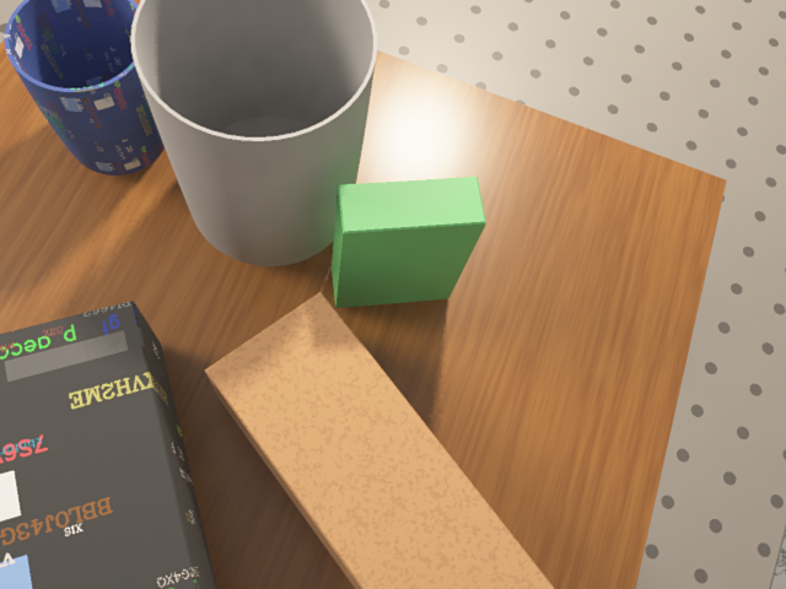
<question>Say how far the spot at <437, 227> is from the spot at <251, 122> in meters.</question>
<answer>0.166 m</answer>
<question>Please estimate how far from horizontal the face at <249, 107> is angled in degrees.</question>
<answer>88 deg</answer>
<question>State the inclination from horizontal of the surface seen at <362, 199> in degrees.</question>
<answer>0 deg</answer>
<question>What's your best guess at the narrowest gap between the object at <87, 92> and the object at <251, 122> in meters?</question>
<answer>0.014 m</answer>
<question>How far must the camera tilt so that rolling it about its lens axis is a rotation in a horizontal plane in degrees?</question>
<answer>22 deg</answer>
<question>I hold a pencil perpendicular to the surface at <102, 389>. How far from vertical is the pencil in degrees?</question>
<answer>0 deg</answer>
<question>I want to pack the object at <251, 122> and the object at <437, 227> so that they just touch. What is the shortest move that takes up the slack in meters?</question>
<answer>0.009 m</answer>
